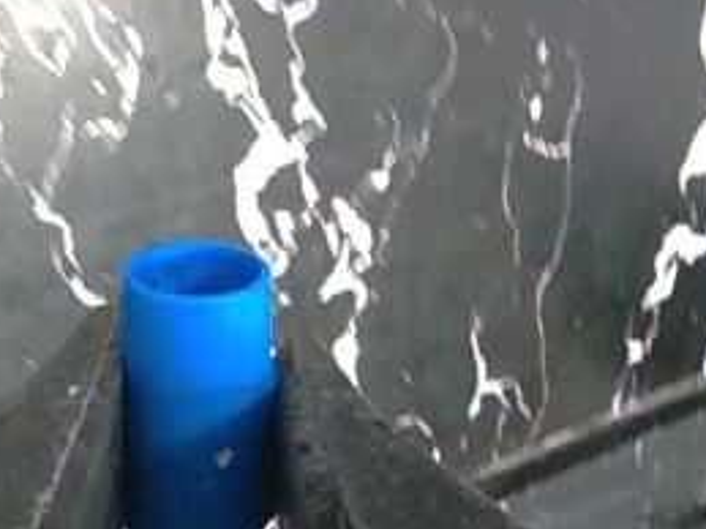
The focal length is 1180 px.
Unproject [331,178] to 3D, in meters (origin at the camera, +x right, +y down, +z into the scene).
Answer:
(-0.005, -0.018, 0.245)

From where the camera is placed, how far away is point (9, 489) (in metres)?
0.089

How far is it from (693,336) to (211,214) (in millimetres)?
179

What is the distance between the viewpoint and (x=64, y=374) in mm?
120

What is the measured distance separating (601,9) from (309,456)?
7.73 inches

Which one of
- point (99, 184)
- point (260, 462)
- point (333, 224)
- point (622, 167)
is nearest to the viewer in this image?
point (260, 462)

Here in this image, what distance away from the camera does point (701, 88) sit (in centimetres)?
30.7

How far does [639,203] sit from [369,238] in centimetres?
8.8

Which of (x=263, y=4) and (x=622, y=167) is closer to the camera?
(x=263, y=4)

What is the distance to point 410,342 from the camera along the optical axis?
28.2 cm

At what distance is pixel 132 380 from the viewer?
0.400 feet

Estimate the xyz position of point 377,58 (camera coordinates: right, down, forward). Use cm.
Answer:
(0.4, -4.2, 23.9)

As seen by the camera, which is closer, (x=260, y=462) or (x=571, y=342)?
(x=260, y=462)

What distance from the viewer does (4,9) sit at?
18.6cm

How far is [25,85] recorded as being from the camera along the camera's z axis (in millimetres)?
194

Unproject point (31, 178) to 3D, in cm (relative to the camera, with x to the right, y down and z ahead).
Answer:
(-5.7, -1.5, 20.2)

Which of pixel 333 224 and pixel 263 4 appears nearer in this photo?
pixel 263 4

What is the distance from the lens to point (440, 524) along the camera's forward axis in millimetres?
85

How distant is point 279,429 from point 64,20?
0.344ft

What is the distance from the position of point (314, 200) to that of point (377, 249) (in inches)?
0.95

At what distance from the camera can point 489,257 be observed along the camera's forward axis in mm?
286

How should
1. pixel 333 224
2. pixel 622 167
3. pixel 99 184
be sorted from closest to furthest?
pixel 99 184
pixel 333 224
pixel 622 167
